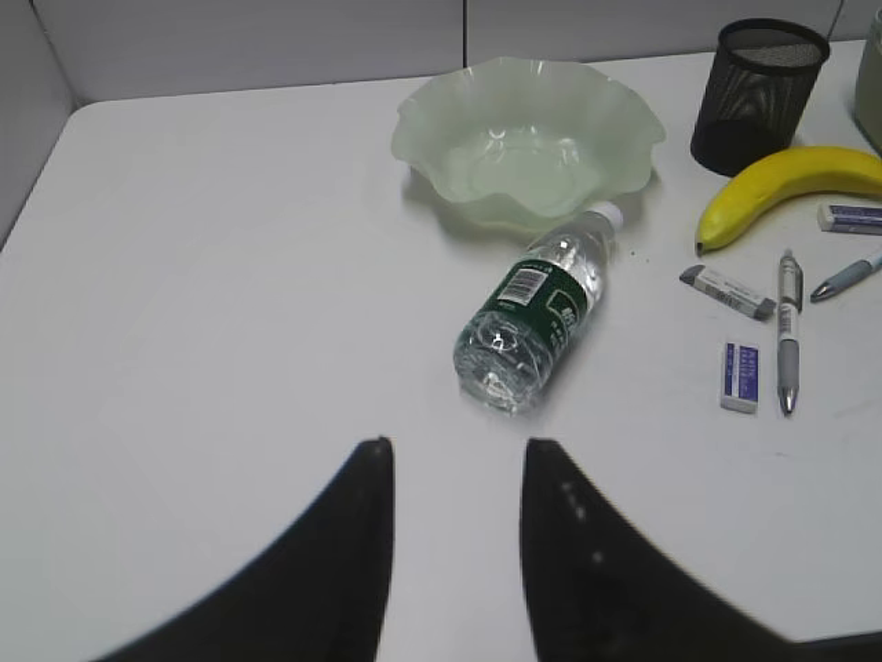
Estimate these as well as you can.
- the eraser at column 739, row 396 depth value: 41.0 cm.
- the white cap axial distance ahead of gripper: 37.7 cm.
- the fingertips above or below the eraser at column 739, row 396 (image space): Below.
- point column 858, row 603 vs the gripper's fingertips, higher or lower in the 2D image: Lower.
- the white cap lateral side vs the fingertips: Right.
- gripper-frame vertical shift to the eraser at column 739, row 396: 12.2 cm down.
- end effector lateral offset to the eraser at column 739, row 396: 17.5 cm to the right.
